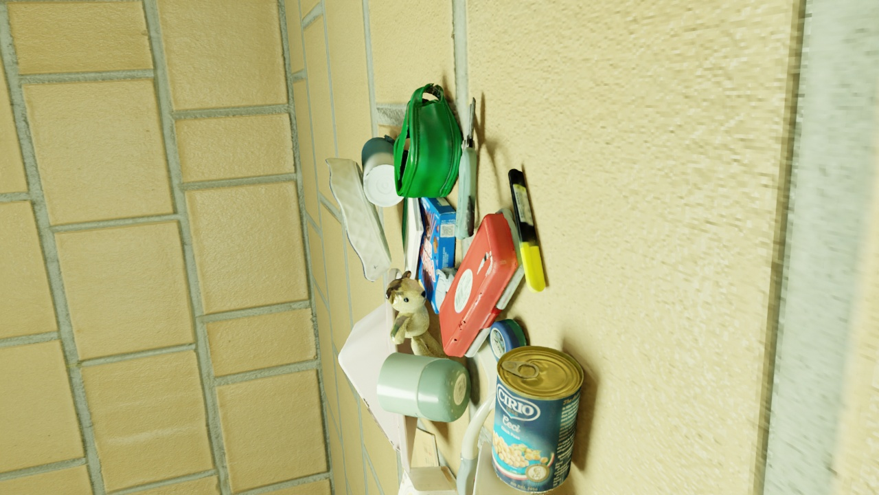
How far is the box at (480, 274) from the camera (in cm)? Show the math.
Edge pixels: (512, 217), (446, 354)
Actual size across the view ~ 17.0 cm
Apparent size = sqrt((512 - 446)**2 + (354 - 217)**2) = 152 px
Focal length ~ 630 px
Depth = focal length * actual size / apparent size = 630 * 17.0 / 152 = 70.5 cm
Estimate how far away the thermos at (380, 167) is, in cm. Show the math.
Edge pixels: (374, 137), (385, 207)
Actual size across the view ~ 11.2 cm
Apparent size = sqrt((385 - 374)**2 + (207 - 137)**2) = 71 px
Depth = focal length * actual size / apparent size = 630 * 11.2 / 71 = 99.4 cm
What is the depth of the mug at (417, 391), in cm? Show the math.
Edge pixels: (376, 387), (470, 387)
Actual size across the view ~ 12.8 cm
Apparent size = 470 - 376 = 94 px
Depth = focal length * actual size / apparent size = 630 * 12.8 / 94 = 85.8 cm
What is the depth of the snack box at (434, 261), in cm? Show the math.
Edge pixels: (438, 197), (435, 313)
Actual size across the view ~ 16.2 cm
Apparent size = sqrt((438 - 435)**2 + (313 - 197)**2) = 116 px
Depth = focal length * actual size / apparent size = 630 * 16.2 / 116 = 88.0 cm
